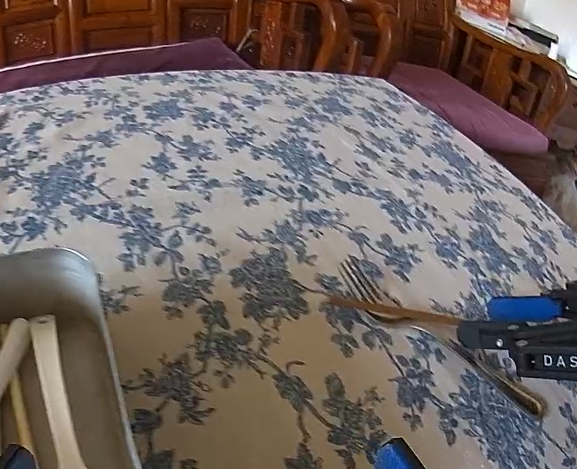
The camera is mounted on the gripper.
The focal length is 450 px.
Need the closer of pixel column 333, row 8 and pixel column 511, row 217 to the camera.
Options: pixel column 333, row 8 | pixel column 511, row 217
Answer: pixel column 511, row 217
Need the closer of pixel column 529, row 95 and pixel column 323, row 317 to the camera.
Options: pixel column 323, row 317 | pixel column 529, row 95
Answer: pixel column 323, row 317
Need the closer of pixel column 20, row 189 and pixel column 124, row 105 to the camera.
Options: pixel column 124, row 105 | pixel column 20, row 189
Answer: pixel column 20, row 189
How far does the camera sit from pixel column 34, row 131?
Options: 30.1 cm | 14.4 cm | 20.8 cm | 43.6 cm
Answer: 43.6 cm
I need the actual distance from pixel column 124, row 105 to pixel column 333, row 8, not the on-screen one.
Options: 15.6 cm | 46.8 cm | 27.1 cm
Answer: 46.8 cm
